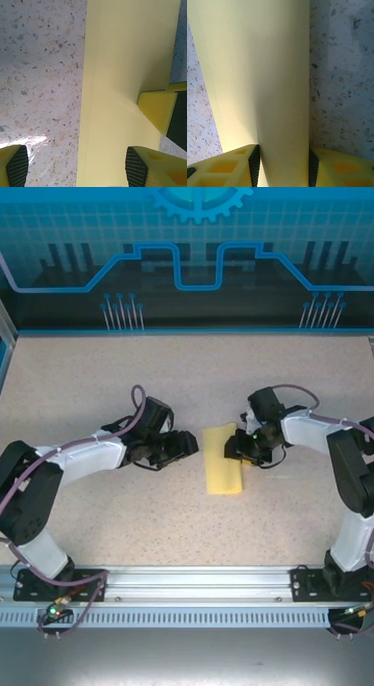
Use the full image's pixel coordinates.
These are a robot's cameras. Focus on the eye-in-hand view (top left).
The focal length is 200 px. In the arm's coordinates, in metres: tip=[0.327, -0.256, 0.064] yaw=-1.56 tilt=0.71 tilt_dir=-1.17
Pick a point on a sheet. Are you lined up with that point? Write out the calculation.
Sheet: pixel (125, 57)
Where the gripper would land if lowered vertically: (29, 119)
Gap right in the picture ≈ 0.093 m
Gap up in the picture ≈ 0.036 m
Picture right, in the arm's axes = (cos(yaw), sin(yaw)) = (cos(-1.56), sin(-1.56)) = (0.011, -1.000)
Picture up, in the arm's axes = (-sin(yaw), cos(yaw)) = (1.000, 0.011)
Move = gap right × picture right + gap up × picture up = 0.093 × (0.011, -1.000) + 0.036 × (1.000, 0.011) = (0.037, -0.093) m
Target = tip + move = (0.327, -0.256) + (0.037, -0.093) = (0.364, -0.349) m
Length of the move = √(0.037² + (-0.093)²) = 0.100 m
Lined up (within 0.02 m)? 0.100 ≥ 0.02, so no
